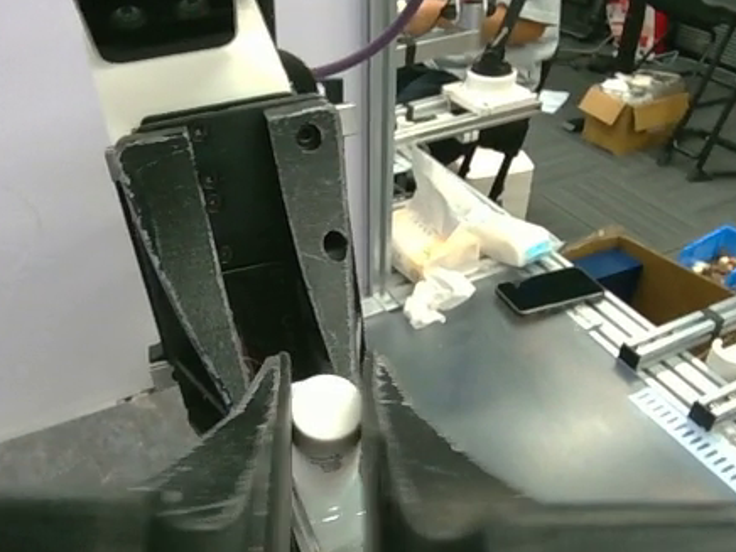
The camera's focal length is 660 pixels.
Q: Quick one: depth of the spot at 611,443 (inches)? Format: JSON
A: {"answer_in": 29.6}
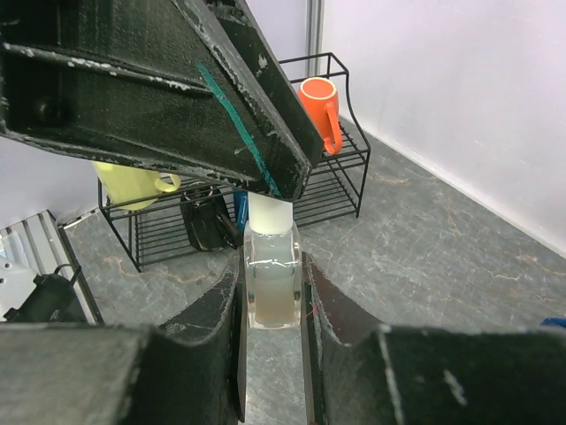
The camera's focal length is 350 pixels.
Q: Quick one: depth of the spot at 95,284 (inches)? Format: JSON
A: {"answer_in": 23.6}
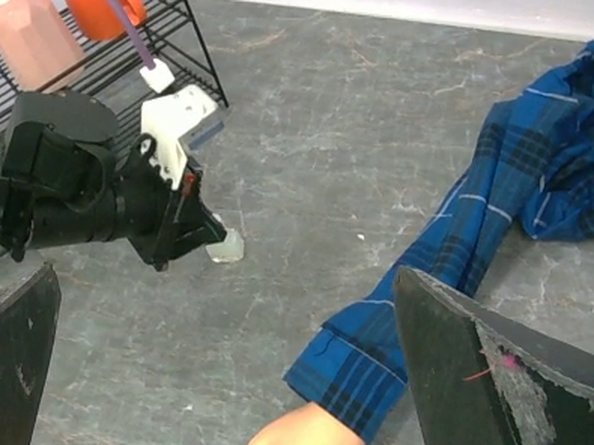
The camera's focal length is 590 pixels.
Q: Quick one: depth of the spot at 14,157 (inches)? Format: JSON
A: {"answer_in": 14.5}
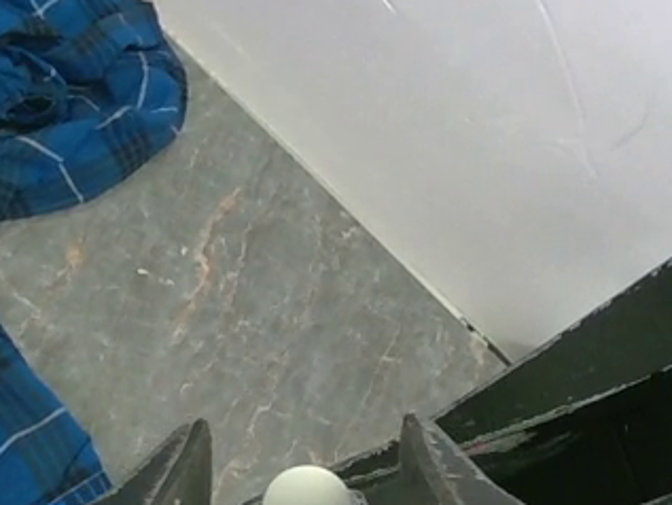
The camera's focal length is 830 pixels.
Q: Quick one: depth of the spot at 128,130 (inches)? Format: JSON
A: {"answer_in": 28.4}
